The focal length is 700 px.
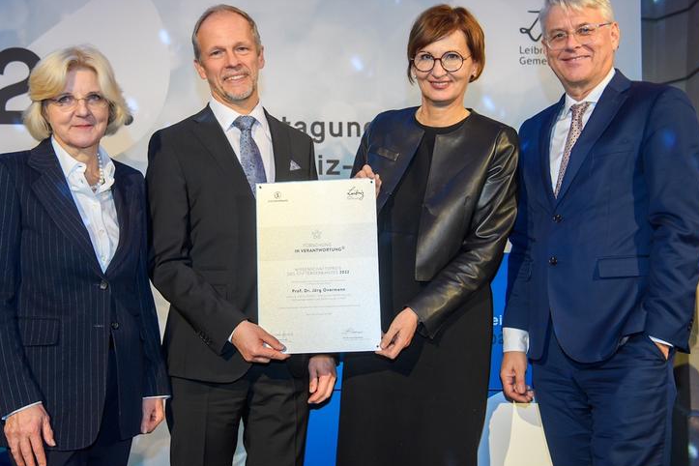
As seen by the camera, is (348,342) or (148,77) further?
(148,77)

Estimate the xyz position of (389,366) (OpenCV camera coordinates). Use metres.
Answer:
(0.14, 0.48, 2.53)

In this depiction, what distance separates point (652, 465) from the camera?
7.75 feet

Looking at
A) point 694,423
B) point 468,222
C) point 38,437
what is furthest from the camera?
point 694,423

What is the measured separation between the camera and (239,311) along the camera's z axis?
2412 millimetres

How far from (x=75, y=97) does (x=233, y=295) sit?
844mm

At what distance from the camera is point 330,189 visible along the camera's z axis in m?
2.51

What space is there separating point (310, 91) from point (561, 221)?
63.2 inches

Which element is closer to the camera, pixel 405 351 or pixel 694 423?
pixel 405 351

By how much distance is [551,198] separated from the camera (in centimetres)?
252

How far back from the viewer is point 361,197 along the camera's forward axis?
2.49m

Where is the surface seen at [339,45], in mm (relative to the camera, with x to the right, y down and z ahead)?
(-50, -955, 3587)

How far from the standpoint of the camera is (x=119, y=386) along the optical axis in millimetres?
2260

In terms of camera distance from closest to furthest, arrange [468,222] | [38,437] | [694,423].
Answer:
[38,437] < [468,222] < [694,423]

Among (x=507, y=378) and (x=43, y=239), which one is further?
(x=507, y=378)

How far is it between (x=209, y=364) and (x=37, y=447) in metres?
0.58

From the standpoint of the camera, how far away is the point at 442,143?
2.53 meters

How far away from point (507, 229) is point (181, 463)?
140 centimetres

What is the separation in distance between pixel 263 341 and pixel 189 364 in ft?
0.90

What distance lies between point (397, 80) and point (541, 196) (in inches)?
51.9

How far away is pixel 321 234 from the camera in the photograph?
2.52 metres

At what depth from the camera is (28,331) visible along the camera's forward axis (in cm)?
217

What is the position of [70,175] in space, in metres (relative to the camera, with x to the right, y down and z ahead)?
(-0.91, -0.19, 2.29)
